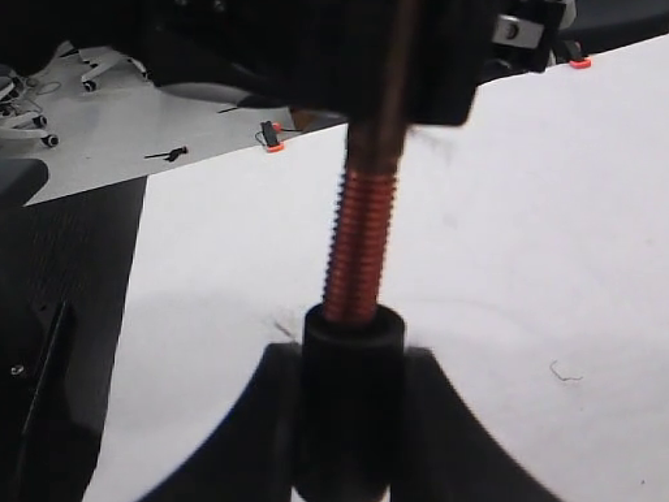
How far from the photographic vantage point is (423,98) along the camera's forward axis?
86 millimetres

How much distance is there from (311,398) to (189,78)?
6.5 cm

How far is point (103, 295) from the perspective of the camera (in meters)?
0.484

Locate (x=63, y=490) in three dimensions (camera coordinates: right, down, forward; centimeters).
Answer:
(-14.0, 12.3, 33.8)

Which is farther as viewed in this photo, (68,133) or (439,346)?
(68,133)

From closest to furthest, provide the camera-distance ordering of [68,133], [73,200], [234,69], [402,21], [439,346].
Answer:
[402,21], [234,69], [439,346], [73,200], [68,133]

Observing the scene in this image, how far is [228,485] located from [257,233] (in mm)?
438

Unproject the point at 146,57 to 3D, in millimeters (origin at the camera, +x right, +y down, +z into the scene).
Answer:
(-38, -39, 129)

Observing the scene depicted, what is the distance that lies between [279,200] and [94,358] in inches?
7.78

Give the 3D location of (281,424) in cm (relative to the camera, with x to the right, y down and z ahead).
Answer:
(-0.7, 2.4, 8.9)

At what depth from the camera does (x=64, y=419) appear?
38.3 centimetres

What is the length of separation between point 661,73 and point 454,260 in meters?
0.323

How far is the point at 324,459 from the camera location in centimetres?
10.6

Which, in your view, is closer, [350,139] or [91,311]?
[350,139]

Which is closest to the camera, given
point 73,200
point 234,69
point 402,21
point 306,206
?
point 402,21

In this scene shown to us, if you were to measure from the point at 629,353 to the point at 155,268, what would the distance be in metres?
0.341

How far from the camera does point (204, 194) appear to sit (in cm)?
58.9

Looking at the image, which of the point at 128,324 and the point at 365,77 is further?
the point at 128,324

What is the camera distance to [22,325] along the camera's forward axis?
16.91 inches

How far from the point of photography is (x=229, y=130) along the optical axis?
264.8cm

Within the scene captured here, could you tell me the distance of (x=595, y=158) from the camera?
1.593 ft

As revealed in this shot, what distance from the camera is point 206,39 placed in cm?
11.9

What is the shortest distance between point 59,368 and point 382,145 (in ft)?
1.284
